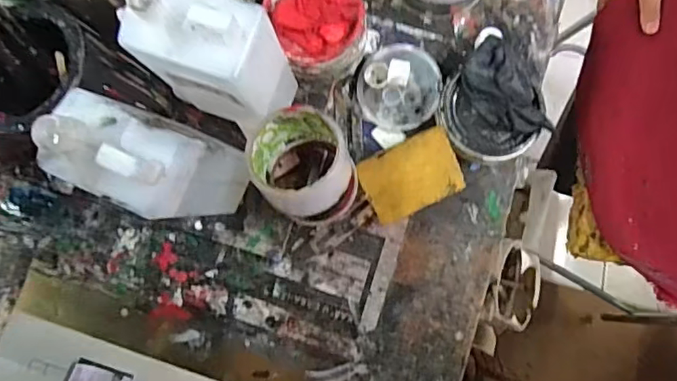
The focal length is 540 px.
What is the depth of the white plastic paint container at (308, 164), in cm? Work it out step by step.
Endpoints: (301, 106), (301, 222)
Actual size ≈ 11.0 cm
Apparent size = 222 − 106 = 116 px
Depth = focal length × actual size ÷ apparent size = 540 × 11.0 ÷ 116 = 51.2 cm
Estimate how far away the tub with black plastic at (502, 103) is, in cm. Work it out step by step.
Endpoints: (493, 27), (493, 162)
Actual size ≈ 13.8 cm
Apparent size = 162 − 27 = 135 px
Depth = focal length × actual size ÷ apparent size = 540 × 13.8 ÷ 135 = 55.2 cm
